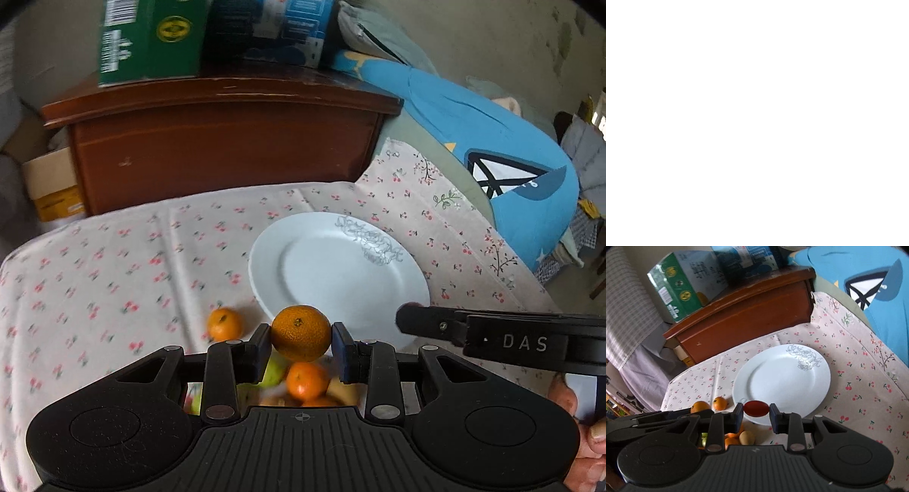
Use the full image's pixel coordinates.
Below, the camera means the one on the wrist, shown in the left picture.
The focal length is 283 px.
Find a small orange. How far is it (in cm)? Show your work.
Position in the image: (224, 324)
Opposite edges: (206, 324), (243, 324)
Apparent size = 243 - 206 = 37 px
Actual size ≈ 3.1 cm
Distance = focal length · actual size / apparent size = 283 · 3.1 / 37 = 23.7 cm
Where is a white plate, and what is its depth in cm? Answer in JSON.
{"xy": [341, 273], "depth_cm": 31.5}
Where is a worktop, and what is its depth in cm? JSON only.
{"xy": [114, 265], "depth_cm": 26.0}
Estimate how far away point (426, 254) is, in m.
0.38
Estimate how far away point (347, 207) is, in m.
0.42
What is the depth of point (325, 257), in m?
0.33
